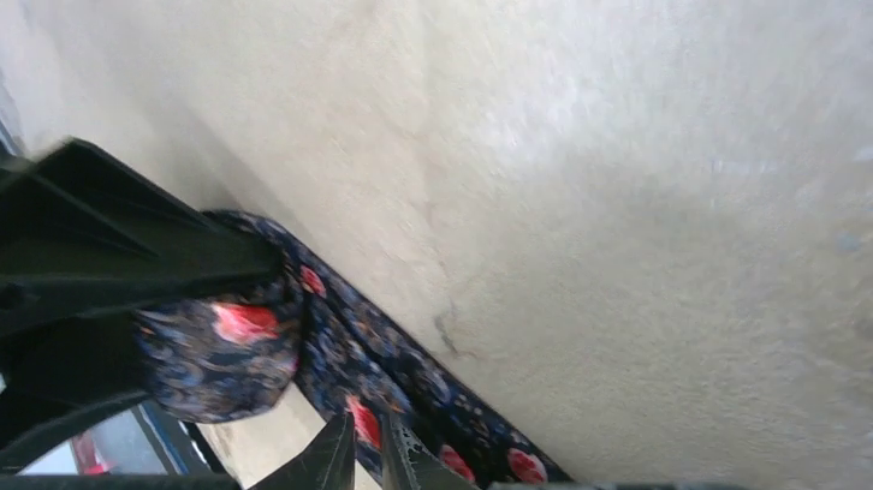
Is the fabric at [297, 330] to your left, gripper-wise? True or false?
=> true
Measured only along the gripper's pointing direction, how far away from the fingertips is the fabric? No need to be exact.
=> about 4 centimeters
